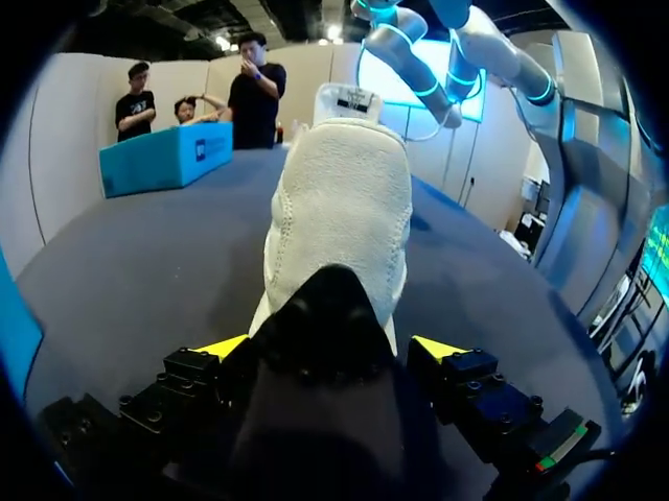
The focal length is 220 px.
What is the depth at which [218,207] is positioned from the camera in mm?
305

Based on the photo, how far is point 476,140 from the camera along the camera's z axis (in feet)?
5.914

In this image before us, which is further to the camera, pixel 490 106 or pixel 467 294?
pixel 490 106

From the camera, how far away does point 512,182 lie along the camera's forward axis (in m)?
1.925

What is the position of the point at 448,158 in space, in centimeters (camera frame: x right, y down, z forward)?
(124.1, -104.4, 195.9)

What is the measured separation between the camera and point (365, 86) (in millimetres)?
1469

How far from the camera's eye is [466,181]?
81.35 inches

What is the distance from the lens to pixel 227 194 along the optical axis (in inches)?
13.92

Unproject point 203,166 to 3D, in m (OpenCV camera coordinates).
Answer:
(-0.331, -0.229, 0.463)

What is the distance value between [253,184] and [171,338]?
36.8cm

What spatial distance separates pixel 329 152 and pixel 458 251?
0.251 meters

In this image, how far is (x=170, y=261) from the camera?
18.1cm

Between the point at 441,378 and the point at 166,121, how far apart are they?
2.864 m

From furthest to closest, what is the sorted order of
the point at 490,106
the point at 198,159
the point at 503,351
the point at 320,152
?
the point at 490,106
the point at 198,159
the point at 503,351
the point at 320,152

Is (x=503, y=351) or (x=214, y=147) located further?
(x=214, y=147)

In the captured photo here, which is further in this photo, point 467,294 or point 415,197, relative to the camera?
point 415,197

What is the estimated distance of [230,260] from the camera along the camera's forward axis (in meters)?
0.196

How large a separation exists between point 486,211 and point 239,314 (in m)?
2.895

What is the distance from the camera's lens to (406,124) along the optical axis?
184.4 centimetres

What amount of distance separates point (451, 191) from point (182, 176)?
2.509 m

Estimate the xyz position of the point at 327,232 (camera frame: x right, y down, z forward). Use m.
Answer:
(-0.002, -0.008, 0.079)

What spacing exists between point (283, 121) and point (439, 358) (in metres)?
2.456

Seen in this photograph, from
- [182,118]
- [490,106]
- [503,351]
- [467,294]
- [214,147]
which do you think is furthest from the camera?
[490,106]
